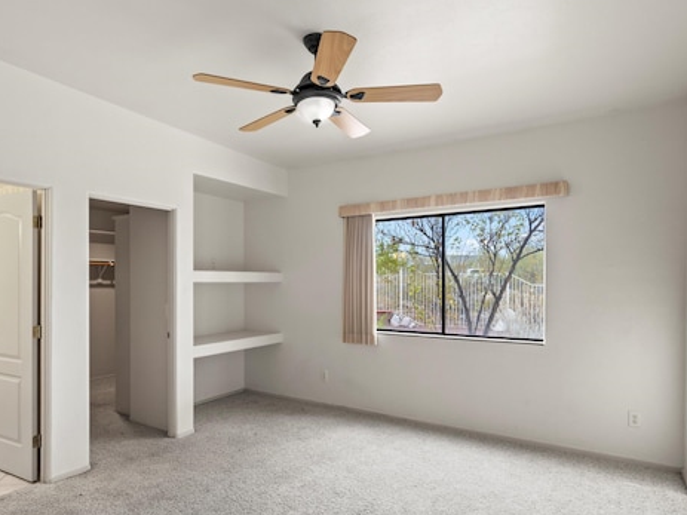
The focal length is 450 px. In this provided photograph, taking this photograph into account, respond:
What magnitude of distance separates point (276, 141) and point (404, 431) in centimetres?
300

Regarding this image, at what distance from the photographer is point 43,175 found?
9.86 feet

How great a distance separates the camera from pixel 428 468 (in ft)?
11.0

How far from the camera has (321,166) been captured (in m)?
5.23

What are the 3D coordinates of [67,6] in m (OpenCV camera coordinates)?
(-1.37, -1.24, 2.26)

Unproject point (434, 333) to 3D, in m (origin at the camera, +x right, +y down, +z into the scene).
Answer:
(0.89, 0.75, 4.49)

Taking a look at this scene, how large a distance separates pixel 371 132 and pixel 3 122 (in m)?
2.75

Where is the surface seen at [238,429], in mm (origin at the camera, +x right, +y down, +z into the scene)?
(-1002, 1636, 4186)

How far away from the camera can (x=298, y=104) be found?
268 centimetres

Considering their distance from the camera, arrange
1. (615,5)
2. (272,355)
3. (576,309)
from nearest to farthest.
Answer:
(615,5) → (576,309) → (272,355)

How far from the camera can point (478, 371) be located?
418 cm

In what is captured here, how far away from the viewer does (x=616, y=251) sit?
366 centimetres

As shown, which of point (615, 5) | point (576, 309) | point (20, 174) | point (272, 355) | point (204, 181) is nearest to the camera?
point (615, 5)

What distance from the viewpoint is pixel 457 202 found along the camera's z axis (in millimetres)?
4286

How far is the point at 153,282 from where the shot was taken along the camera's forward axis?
429cm

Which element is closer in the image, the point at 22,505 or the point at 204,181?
the point at 22,505

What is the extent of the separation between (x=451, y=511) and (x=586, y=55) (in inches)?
112

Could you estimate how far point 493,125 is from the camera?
400 centimetres

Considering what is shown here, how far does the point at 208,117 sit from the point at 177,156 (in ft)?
1.67

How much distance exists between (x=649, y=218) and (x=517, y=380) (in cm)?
164

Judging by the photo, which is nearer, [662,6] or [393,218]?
[662,6]

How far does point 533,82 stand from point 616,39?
57 cm
